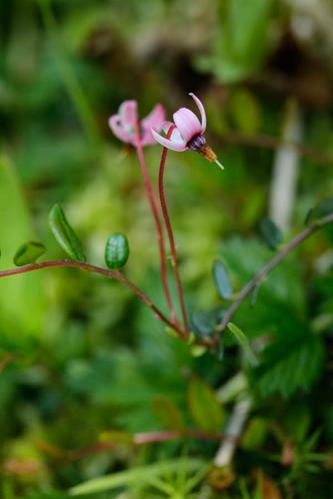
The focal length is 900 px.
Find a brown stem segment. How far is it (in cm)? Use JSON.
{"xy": [170, 233], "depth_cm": 12.9}
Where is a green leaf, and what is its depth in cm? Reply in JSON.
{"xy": [136, 476], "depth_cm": 15.6}
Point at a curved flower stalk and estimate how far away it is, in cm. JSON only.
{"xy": [139, 140], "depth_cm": 13.8}
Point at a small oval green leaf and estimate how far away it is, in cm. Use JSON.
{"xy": [65, 235], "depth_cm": 12.7}
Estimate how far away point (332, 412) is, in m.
0.149
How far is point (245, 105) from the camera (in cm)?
20.1
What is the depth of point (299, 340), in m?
0.149
